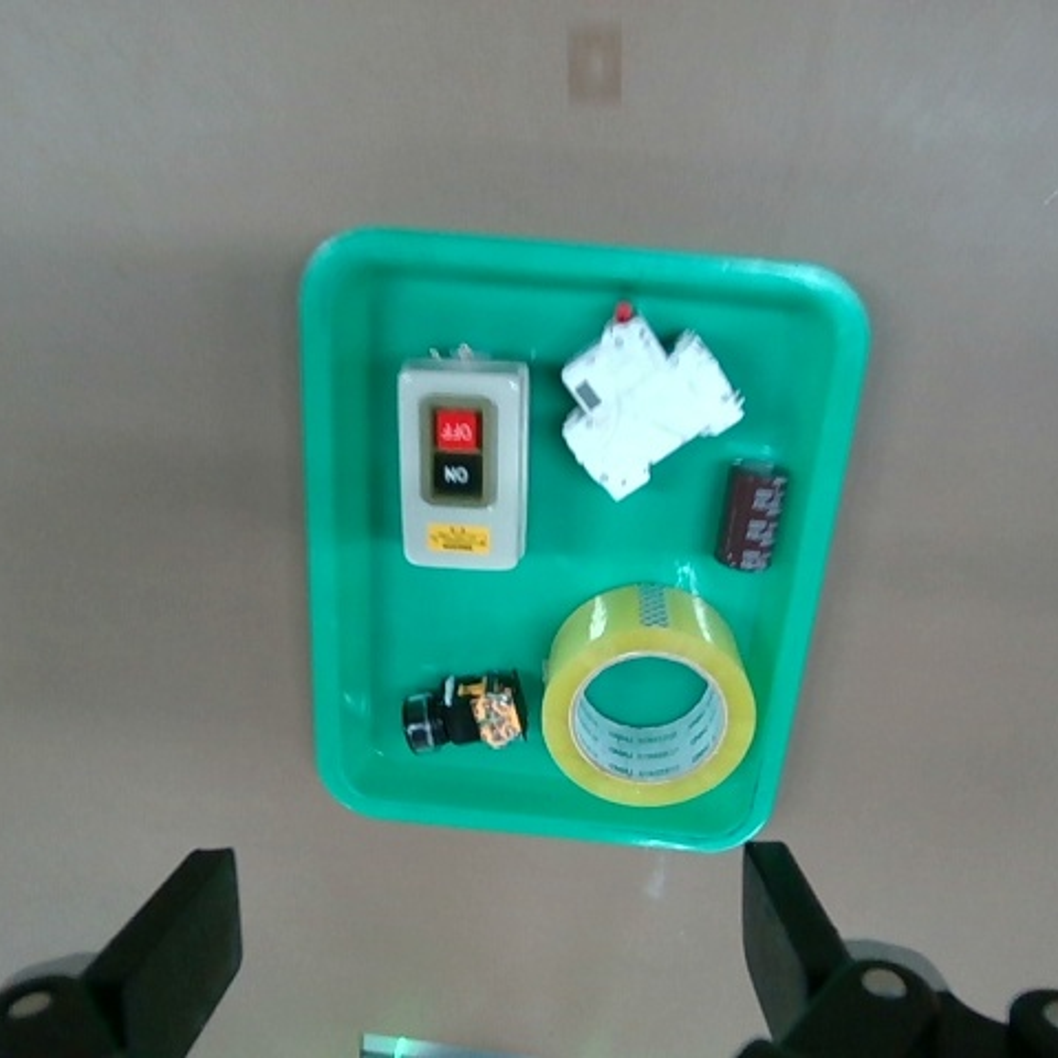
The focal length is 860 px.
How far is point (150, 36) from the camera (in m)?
0.382
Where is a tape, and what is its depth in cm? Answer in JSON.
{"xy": [646, 765], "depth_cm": 46.9}
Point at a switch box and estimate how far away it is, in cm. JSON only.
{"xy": [461, 406], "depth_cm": 38.6}
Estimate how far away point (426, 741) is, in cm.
47.6
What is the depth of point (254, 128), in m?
0.393
